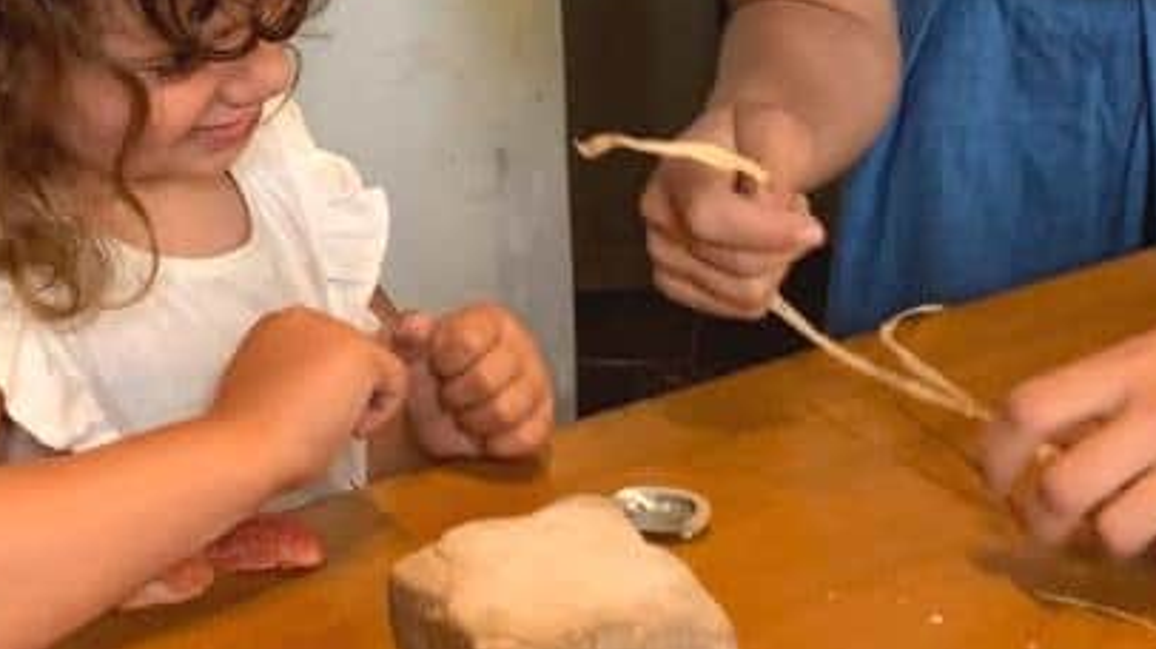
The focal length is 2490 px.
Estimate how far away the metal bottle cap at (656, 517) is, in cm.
103.5
